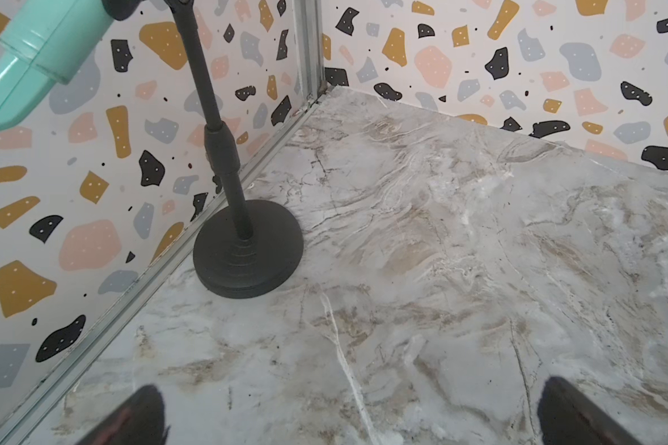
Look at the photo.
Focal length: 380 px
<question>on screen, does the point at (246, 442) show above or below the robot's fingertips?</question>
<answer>below</answer>
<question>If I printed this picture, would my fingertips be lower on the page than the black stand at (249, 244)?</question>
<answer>yes</answer>
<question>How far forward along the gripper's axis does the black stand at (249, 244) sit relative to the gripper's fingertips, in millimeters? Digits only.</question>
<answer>261</answer>
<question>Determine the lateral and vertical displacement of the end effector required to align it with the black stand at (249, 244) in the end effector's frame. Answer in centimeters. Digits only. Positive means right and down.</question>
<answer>-10, 14</answer>
